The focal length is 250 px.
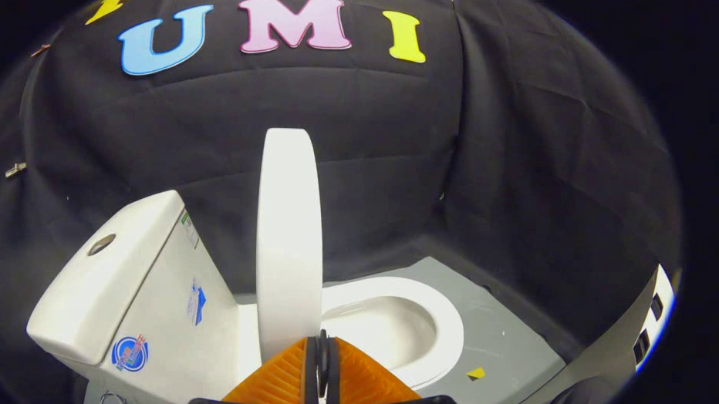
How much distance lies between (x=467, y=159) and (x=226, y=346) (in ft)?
3.682

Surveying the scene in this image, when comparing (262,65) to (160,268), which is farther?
(262,65)

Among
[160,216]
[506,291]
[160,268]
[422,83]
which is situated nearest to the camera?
[160,268]

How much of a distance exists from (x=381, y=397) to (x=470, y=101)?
1151 millimetres

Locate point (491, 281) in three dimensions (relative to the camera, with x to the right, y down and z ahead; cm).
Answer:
(62.9, 38.6, 101.2)

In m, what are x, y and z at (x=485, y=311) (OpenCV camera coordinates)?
(0.557, 0.496, 0.879)

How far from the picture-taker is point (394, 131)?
899 mm

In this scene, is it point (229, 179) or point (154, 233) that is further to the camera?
point (229, 179)

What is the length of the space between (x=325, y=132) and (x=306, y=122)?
7.2 centimetres

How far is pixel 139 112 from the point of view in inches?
20.09

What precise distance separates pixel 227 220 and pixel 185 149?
31.7 cm

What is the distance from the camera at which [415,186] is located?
1.055 metres

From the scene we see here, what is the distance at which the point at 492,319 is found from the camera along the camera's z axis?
2.730 ft

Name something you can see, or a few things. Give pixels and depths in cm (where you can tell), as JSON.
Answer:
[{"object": "grey floor", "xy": [508, 336], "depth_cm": 73.8}, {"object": "cistern", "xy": [129, 291]}, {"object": "toilet lid", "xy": [289, 237]}]

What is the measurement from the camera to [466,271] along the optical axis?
1107 millimetres

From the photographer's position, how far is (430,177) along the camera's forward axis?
1.068 meters

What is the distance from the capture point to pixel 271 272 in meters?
0.125

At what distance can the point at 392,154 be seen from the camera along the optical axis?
93.5 cm
